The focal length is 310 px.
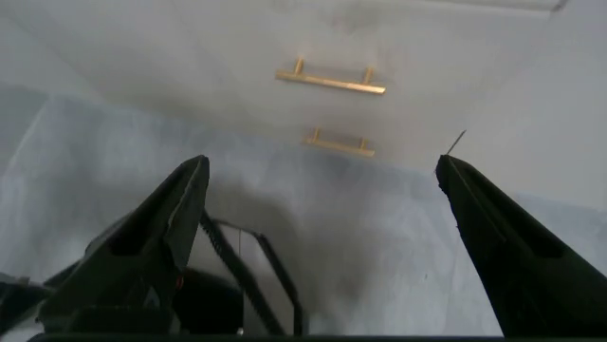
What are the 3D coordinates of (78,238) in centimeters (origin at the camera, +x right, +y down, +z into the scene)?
(-63.1, 19.2, 86.7)

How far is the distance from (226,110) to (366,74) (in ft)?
1.216

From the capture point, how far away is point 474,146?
547 millimetres

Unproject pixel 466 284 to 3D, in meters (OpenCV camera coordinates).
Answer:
(0.362, 0.251, 0.682)

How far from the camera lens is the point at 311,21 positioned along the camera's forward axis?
35.5 cm

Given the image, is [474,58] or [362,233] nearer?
[474,58]

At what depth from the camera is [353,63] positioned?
40.8cm

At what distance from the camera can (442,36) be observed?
1.076 ft

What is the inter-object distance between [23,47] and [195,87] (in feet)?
1.183

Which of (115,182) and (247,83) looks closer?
(247,83)

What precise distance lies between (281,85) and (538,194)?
61.3 cm

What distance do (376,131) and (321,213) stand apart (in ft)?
0.902

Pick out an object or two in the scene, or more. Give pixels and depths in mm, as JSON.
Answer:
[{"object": "drawers", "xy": [428, 47], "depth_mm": 349}]

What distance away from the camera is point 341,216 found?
766 mm

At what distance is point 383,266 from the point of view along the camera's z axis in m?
0.725

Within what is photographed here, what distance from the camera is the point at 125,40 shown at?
1.619 ft

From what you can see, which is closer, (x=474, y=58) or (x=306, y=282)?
(x=474, y=58)

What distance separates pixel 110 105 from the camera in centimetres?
92.3
